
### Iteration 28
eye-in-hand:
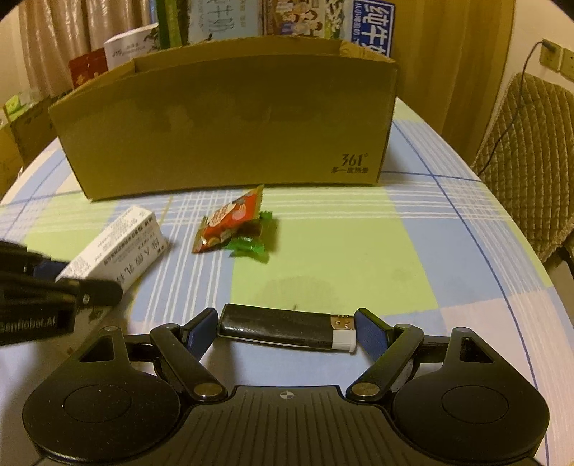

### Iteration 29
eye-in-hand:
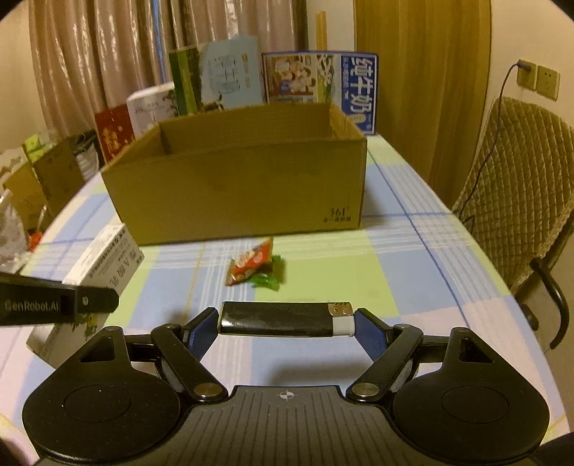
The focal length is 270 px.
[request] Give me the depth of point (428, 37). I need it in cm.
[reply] 52.5 cm.
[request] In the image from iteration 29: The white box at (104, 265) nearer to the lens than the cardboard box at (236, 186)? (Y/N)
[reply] Y.
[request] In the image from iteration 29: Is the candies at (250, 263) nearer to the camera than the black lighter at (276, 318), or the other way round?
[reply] The black lighter.
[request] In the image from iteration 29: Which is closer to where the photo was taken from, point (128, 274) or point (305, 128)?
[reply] Point (128, 274).
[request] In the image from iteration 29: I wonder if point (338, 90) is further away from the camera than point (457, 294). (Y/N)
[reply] Y.
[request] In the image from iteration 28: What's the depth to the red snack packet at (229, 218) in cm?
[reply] 18.9 cm.
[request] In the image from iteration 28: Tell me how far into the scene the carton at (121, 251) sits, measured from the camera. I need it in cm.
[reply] 16.6 cm.
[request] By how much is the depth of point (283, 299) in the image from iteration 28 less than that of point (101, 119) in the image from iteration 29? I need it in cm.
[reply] 33.8 cm.
